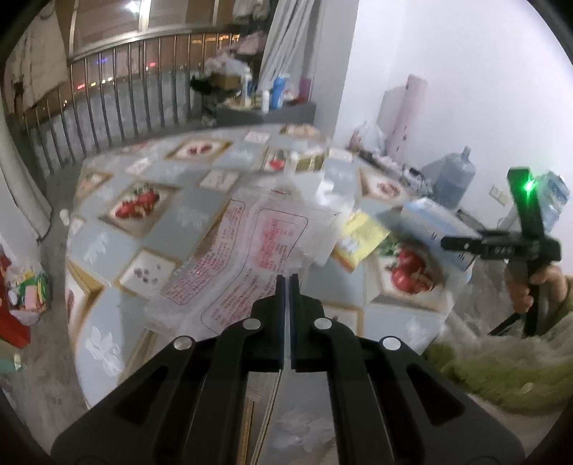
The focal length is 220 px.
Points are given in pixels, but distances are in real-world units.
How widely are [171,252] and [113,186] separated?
9.62 inches

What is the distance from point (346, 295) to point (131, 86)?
2383mm

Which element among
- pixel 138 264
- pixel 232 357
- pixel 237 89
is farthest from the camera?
pixel 237 89

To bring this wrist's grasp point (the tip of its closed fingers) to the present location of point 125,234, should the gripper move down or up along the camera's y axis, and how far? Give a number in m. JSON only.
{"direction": "up", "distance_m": 0.025}

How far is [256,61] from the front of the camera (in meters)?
1.324

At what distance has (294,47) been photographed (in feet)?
3.706

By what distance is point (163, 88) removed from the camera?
159.8cm

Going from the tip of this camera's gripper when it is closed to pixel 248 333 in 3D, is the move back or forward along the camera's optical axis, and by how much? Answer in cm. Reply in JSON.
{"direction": "back", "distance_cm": 6.0}

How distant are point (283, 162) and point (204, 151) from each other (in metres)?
0.179

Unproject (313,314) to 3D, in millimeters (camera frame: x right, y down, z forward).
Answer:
(11, 37, 88)

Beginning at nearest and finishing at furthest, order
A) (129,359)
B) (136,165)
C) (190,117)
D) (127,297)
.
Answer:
(129,359) < (127,297) < (136,165) < (190,117)

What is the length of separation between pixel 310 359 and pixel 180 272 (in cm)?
20.4

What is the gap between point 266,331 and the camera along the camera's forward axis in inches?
3.02

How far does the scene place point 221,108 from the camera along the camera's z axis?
1051 mm

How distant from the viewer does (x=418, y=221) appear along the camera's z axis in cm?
27.8

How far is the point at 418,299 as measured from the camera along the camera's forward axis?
0.228 m

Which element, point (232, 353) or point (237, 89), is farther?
point (237, 89)

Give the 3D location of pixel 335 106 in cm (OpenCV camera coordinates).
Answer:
(31.8, -81.8, 130.7)

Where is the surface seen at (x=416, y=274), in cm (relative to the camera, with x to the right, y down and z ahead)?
(17.3, 6.4, 25.7)

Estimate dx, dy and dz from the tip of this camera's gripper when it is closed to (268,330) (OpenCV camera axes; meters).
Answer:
(-0.007, 0.005, -0.053)

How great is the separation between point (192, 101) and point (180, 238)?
2284mm

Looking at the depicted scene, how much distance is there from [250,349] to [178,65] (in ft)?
8.028

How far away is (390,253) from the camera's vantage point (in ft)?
0.930

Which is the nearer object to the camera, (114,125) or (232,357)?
(232,357)

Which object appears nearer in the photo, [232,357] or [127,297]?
[232,357]

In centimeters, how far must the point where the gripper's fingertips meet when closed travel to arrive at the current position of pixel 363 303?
13.4

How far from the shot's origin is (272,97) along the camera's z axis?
3.254 ft
